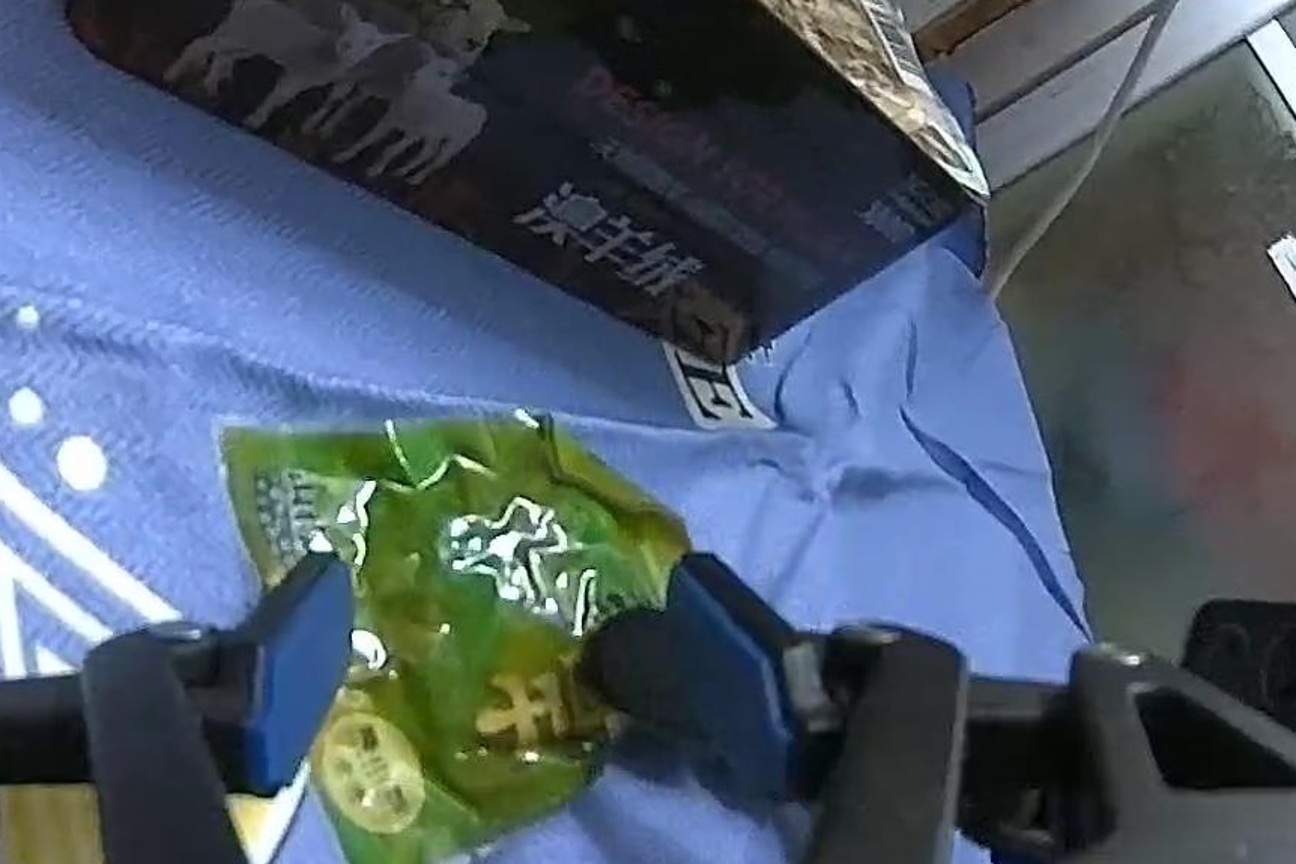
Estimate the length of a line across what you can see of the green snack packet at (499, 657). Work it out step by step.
Real size ~ 6.9 cm
Edge pixels: (430, 422), (546, 813)
Size in the image = sqrt((546 - 430)**2 + (813 - 422)**2) = 408 px
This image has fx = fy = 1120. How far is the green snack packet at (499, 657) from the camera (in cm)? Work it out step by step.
Depth = focal length * real size / size in the image = 1120 * 6.9 / 408 = 18.9 cm
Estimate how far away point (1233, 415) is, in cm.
52.9
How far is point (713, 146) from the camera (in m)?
0.233
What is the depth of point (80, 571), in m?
0.132
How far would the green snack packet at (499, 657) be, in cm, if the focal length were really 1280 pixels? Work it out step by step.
Depth = focal length * real size / size in the image = 1280 * 6.9 / 408 = 21.6 cm
